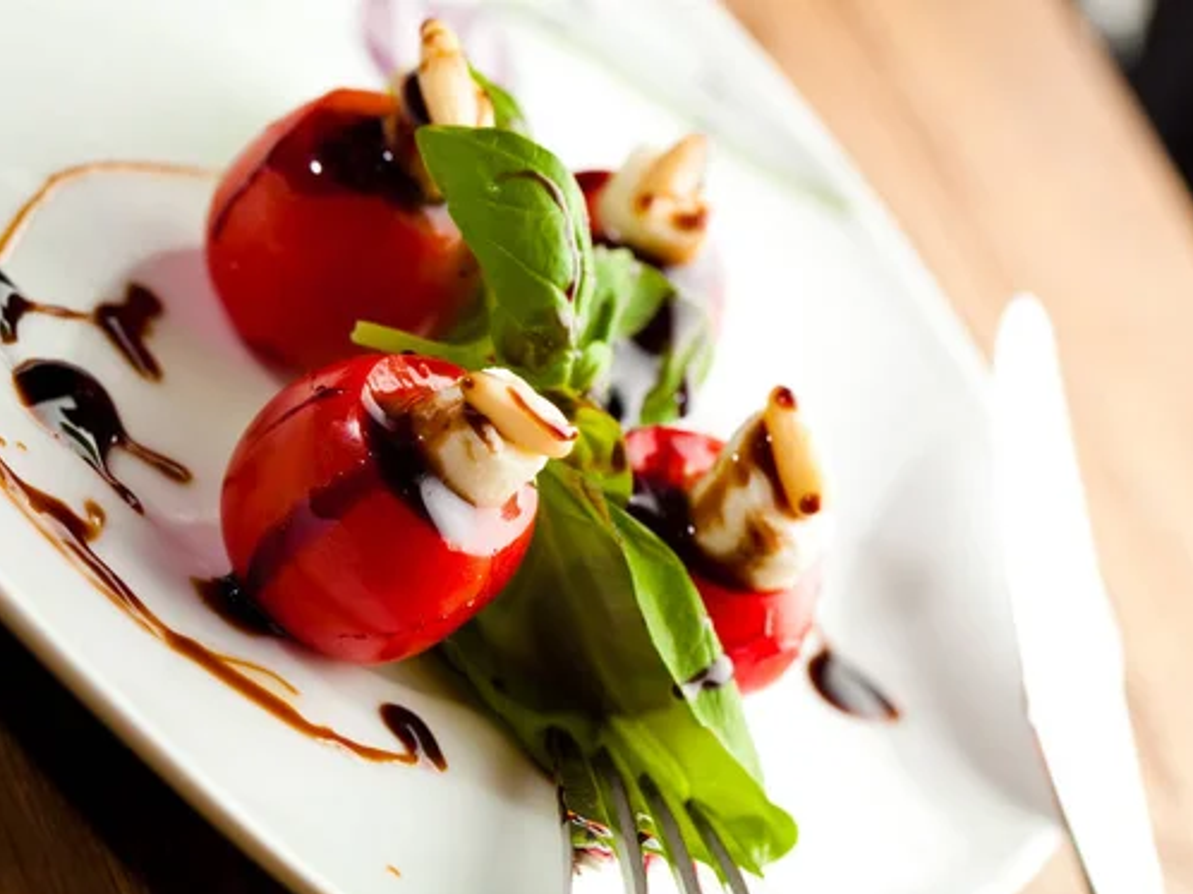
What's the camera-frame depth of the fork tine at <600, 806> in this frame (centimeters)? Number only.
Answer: 27.6
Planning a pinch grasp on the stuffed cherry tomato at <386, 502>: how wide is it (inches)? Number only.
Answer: 1.3
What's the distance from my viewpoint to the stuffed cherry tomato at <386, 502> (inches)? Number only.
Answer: 10.4
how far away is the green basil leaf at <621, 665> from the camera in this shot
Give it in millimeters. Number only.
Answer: 283
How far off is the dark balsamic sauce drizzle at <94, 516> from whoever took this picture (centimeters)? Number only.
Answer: 26.3
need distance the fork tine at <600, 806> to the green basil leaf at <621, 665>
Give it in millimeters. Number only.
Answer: 17
